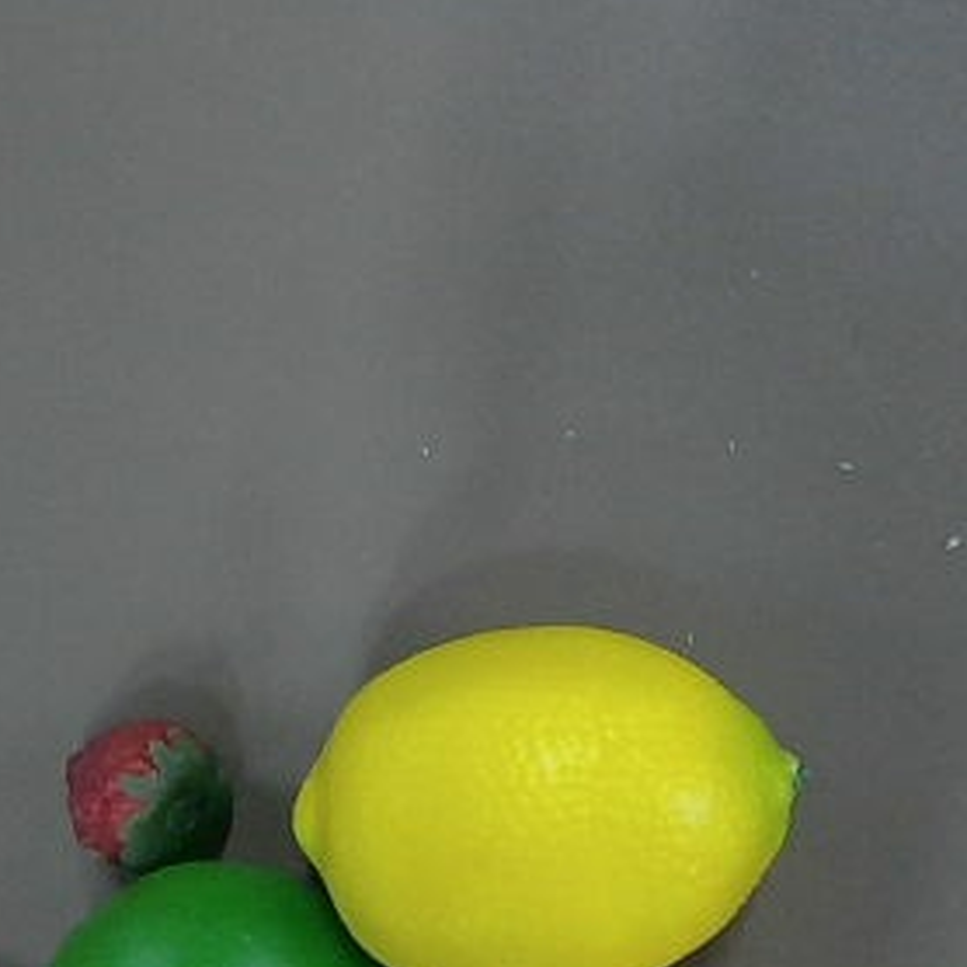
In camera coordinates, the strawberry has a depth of 0.32 meters.
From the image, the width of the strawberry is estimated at 0.03 meters.
